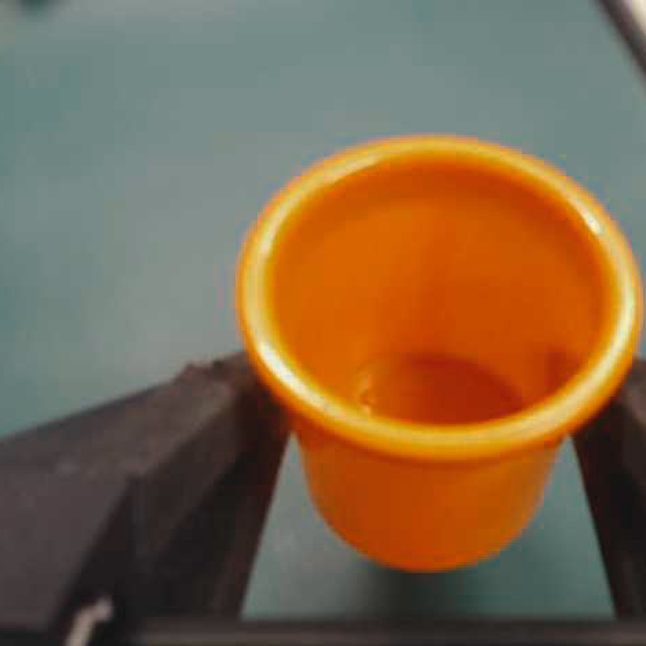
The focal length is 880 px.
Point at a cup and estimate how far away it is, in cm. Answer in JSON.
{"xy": [441, 295], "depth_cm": 14.7}
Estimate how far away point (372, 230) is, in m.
0.135
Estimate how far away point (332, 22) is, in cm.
28.2
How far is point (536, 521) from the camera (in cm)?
19.8
